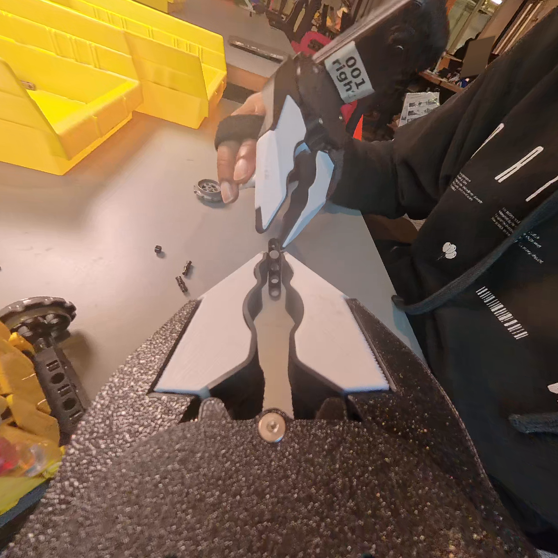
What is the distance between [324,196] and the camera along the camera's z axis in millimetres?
188

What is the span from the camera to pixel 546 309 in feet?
0.579

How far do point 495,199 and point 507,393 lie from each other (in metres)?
0.170

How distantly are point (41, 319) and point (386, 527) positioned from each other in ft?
0.659

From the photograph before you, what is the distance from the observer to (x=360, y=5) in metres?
3.176

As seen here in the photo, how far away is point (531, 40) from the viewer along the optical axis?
0.227 metres

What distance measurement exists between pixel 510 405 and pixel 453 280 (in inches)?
4.18

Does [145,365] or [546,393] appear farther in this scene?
[546,393]

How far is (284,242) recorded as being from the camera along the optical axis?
0.157 metres

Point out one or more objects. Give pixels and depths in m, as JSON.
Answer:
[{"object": "pale pin", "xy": [274, 254], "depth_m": 0.139}, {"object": "grey wheel hub", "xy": [208, 190], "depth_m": 0.297}]

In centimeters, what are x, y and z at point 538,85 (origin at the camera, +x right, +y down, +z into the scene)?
(23.6, -17.6, 21.3)

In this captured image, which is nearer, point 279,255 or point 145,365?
point 145,365

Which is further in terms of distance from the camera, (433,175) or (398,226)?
(398,226)

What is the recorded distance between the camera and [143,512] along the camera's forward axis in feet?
0.133

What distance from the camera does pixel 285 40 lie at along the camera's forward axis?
1039mm

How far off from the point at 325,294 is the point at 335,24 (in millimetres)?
5646

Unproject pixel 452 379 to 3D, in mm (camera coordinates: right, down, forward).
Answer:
(158, 91, 213)

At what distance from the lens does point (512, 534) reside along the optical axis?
41mm
